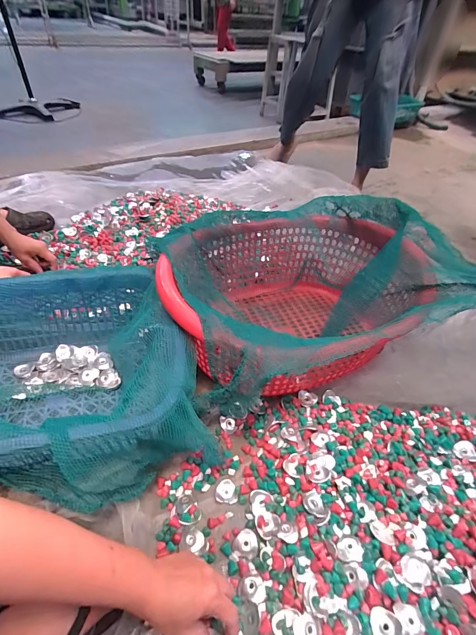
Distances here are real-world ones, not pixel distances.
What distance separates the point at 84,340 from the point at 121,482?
1.172ft

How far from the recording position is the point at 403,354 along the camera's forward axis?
0.687m

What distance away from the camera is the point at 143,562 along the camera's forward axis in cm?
36.0

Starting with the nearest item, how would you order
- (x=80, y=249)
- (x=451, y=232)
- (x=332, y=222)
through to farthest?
(x=332, y=222) → (x=80, y=249) → (x=451, y=232)

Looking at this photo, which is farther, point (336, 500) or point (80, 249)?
point (80, 249)

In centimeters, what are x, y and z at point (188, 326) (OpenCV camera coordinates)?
(-7.6, 1.3, 50.8)

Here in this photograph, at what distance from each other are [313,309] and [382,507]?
1.530 ft

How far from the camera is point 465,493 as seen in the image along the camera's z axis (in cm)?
48.6

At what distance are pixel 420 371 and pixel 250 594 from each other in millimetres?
468

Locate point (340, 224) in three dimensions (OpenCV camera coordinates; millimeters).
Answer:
(241, -219, 781)

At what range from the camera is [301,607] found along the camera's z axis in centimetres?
40.6

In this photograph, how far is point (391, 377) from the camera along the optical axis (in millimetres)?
637

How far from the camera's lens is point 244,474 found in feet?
1.789

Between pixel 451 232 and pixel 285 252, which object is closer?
pixel 285 252

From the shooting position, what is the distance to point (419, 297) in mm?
601

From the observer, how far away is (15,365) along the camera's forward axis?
2.133 feet

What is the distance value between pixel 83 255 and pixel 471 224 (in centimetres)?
158.1

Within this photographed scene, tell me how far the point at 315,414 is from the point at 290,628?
0.994ft

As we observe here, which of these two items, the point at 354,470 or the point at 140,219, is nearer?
the point at 354,470

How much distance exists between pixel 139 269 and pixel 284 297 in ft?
1.224

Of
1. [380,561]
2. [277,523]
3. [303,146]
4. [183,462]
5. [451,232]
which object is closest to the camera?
[380,561]

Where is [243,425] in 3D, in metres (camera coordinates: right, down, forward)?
(0.010, 0.198, 0.608)

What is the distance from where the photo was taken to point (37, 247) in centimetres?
82.5
